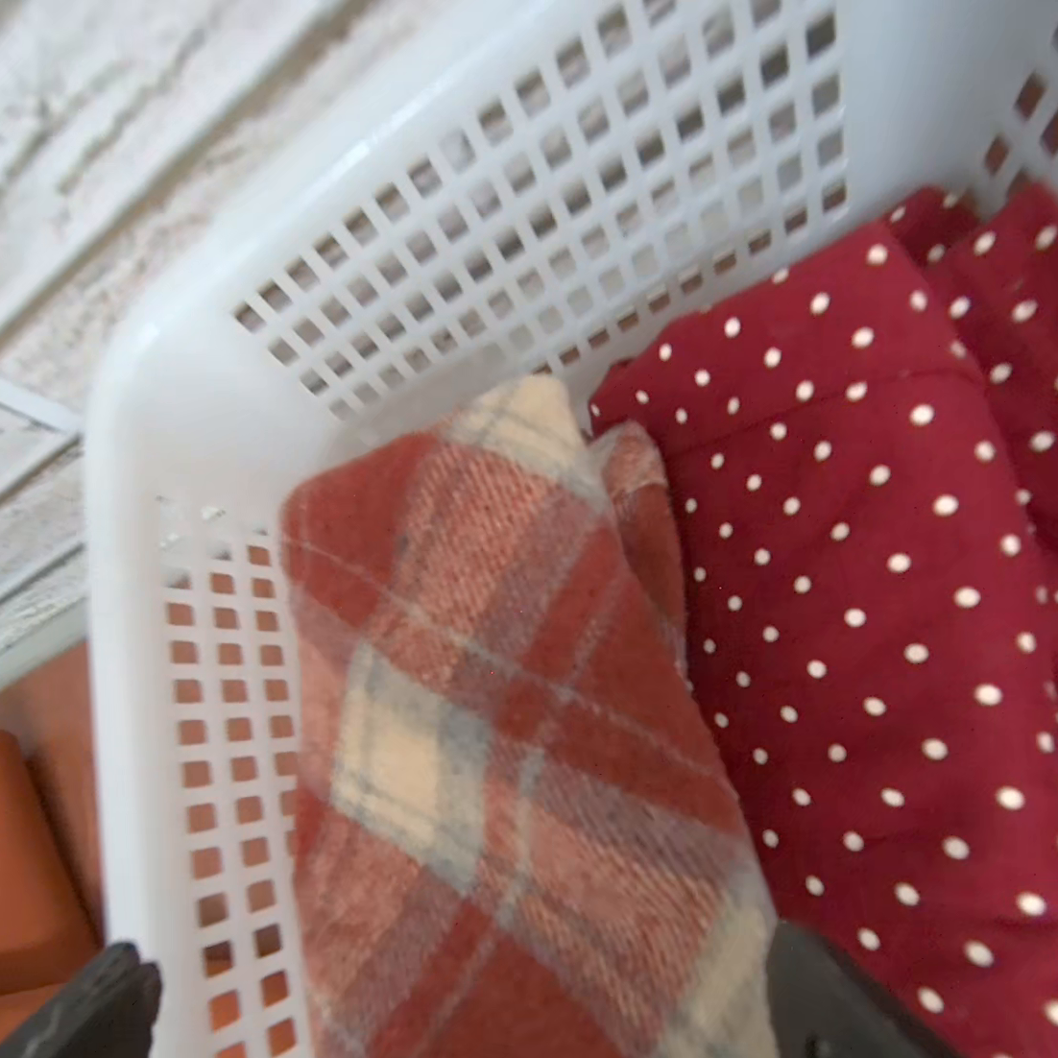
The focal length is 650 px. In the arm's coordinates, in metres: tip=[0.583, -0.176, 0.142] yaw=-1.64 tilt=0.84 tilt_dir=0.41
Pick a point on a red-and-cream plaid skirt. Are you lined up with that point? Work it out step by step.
Red-and-cream plaid skirt: pixel (489, 776)
Spot straight below the gripper: (562, 905)
Offset right in the image ≈ -0.017 m
Offset up in the image ≈ 0.023 m
Image right, in the arm's axes = (cos(yaw), sin(yaw)) = (cos(-1.64), sin(-1.64)) = (-0.069, -0.998)
Image up, in the arm's axes = (-sin(yaw), cos(yaw)) = (0.998, -0.069)
Move = offset right · image right + offset up · image up = -0.017 · (-0.069, -0.998) + 0.023 · (0.998, -0.069) = (0.024, 0.015) m
Target = tip + move = (0.583, -0.176) + (0.024, 0.015) = (0.607, -0.161) m
Distance to move = √(0.024² + 0.015²) = 0.028 m
Lined up (within 0.02 m)? 0.028 ≥ 0.02, so no
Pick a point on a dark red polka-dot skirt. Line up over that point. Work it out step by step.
Dark red polka-dot skirt: pixel (959, 647)
Spot straight below the gripper: (562, 905)
Offset right in the image ≈ 0.075 m
Offset up in the image ≈ 0.045 m
Image right, in the arm's axes = (cos(yaw), sin(yaw)) = (cos(-1.64), sin(-1.64)) = (-0.069, -0.998)
Image up, in the arm's axes = (-sin(yaw), cos(yaw)) = (0.998, -0.069)
Move = offset right · image right + offset up · image up = 0.075 · (-0.069, -0.998) + 0.045 · (0.998, -0.069) = (0.040, -0.078) m
Target = tip + move = (0.583, -0.176) + (0.040, -0.078) = (0.623, -0.254) m
Distance to move = √(0.040² + (-0.078)²) = 0.088 m
Lined up already (within 0.02 m)? 0.088 ≥ 0.02, so no
